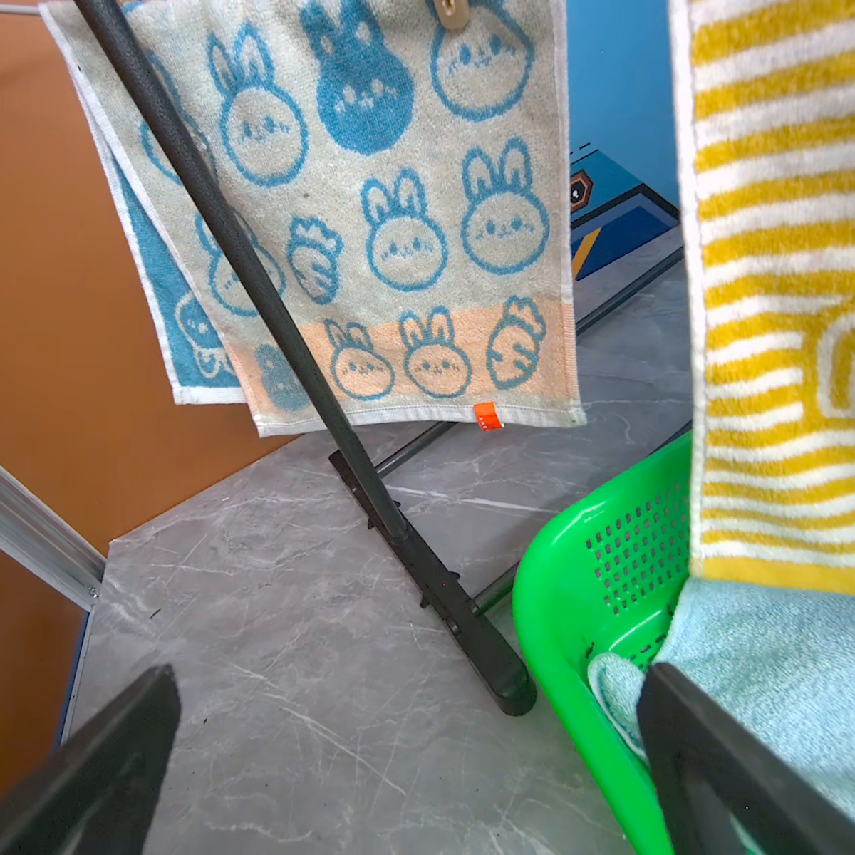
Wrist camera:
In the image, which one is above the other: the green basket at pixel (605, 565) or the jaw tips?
the green basket at pixel (605, 565)
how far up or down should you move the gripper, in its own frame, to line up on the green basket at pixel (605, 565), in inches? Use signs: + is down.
4.9
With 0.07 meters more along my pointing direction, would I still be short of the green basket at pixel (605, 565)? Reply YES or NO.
YES
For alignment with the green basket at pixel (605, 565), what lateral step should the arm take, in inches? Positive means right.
4.8
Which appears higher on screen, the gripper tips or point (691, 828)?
the gripper tips
